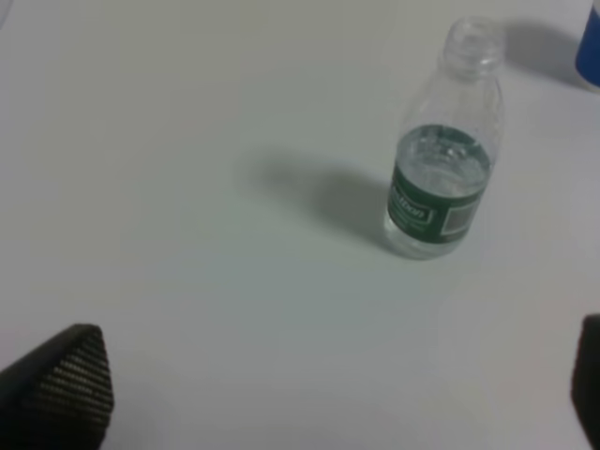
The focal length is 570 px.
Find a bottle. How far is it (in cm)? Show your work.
Location: (448, 144)
Opposite edges: (403, 126), (497, 151)
Size in pixels = √((497 - 403)² + (151 - 126)²) = 97 px
Physical size ≈ 5.6 cm
Depth = focal length · physical size / size in pixels = 570 · 5.6 / 97 = 32.9 cm
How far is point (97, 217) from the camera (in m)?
0.449
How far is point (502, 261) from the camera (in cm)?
40.8
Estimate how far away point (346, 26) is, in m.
0.608
